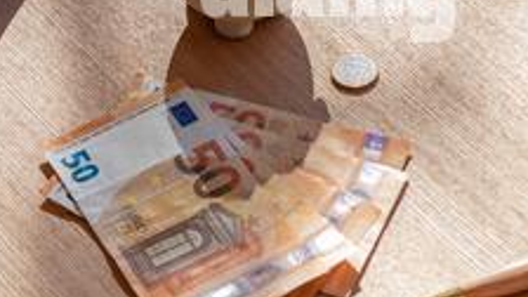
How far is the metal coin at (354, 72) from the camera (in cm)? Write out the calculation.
Edges: (330, 73), (379, 73)
True size ≈ 3.4 cm
Apparent size = 379 - 330 = 49 px
Focal length ≈ 1610 px
Distance from the camera = focal length * true size / apparent size = 1610 * 3.4 / 49 = 111.7 cm
